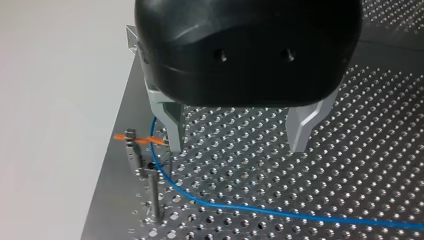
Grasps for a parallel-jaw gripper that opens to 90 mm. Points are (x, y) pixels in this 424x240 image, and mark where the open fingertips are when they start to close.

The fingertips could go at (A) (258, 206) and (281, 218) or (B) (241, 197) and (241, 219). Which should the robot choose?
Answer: B

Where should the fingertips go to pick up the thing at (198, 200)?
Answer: [[269, 224], [270, 200]]

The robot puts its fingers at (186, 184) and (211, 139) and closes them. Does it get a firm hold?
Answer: No

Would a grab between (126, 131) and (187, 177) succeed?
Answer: Yes

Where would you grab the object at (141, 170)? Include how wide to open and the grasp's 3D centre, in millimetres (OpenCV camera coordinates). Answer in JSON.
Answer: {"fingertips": [[97, 140], [202, 160]], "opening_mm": 81, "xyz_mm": [-50, 16, 230]}

